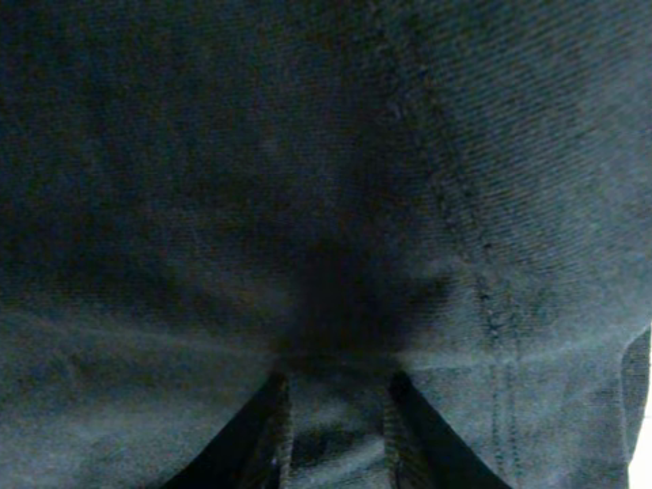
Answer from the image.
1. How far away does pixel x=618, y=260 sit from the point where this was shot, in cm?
7.9 centimeters
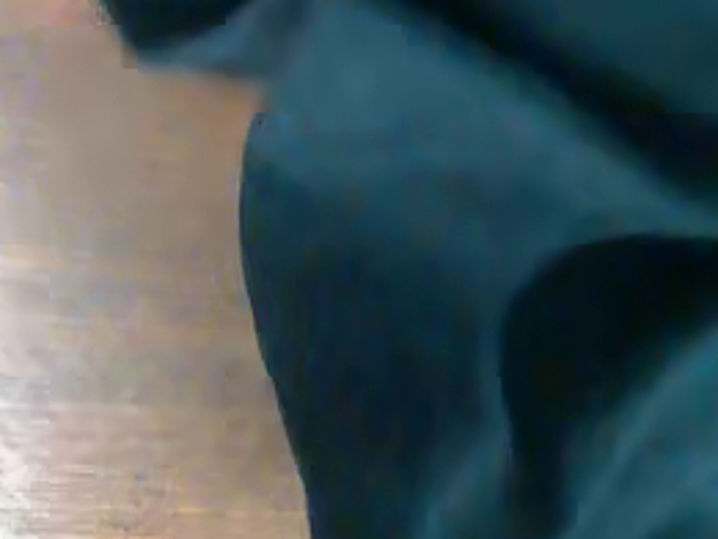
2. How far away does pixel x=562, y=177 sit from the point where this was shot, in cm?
11.5 centimeters
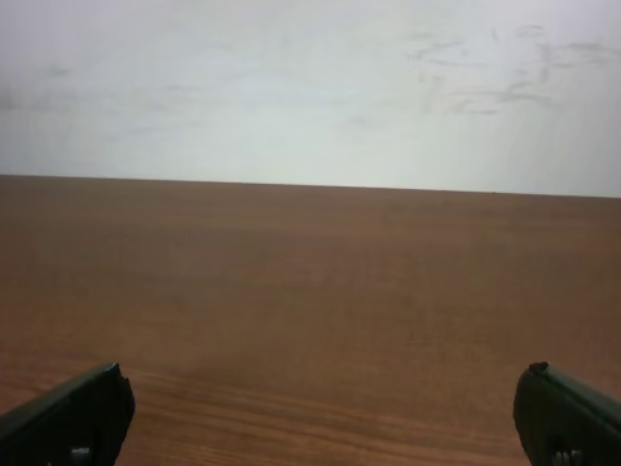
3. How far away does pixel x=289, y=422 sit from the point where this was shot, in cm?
28.6 centimeters
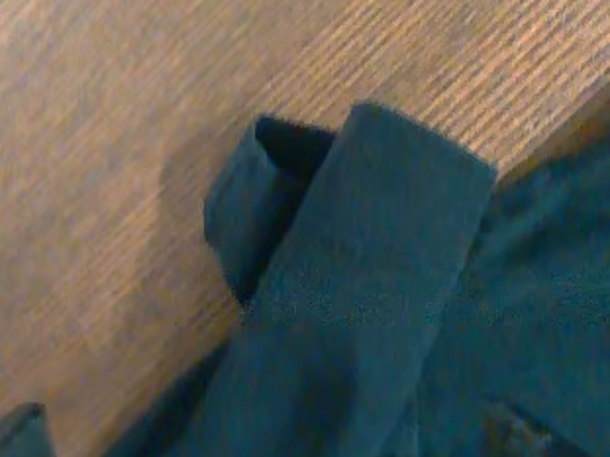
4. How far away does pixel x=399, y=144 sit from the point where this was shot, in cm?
13.4 centimeters
